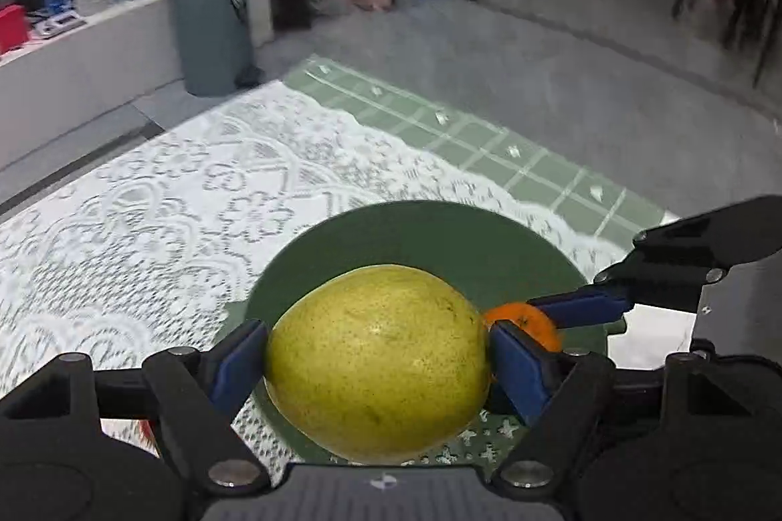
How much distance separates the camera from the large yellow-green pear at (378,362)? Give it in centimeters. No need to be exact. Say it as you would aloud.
twelve centimetres
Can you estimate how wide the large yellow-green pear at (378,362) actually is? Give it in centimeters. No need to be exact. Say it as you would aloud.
six centimetres
